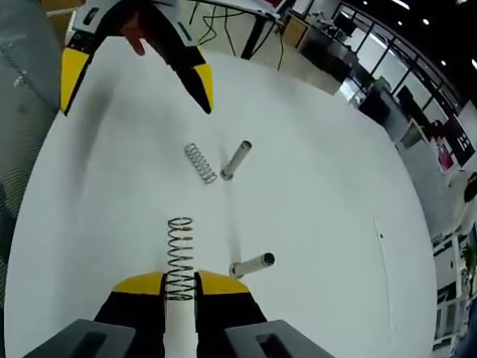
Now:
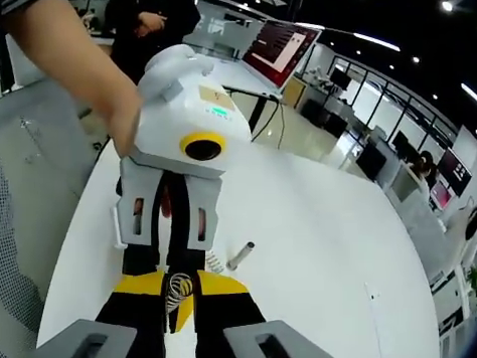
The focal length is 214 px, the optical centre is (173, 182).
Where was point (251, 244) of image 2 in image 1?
[247, 144]
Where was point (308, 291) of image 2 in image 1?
[314, 213]
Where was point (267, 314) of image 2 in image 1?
[269, 233]
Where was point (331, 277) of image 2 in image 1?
[338, 202]
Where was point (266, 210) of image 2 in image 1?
[264, 122]
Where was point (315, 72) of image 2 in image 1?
[318, 15]
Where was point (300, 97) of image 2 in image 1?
[302, 37]
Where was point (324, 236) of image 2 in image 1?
[329, 159]
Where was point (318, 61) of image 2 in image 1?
[322, 5]
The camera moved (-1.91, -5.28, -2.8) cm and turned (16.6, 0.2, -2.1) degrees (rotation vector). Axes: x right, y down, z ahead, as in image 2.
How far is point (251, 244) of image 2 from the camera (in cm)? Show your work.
In image 1: (247, 144)
Lens distortion: too large to triangulate
Depth by eye ≈ 24.0 cm
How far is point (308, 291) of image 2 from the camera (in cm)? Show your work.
In image 1: (314, 213)
Lens distortion: too large to triangulate
Depth by eye ≈ 25.8 cm
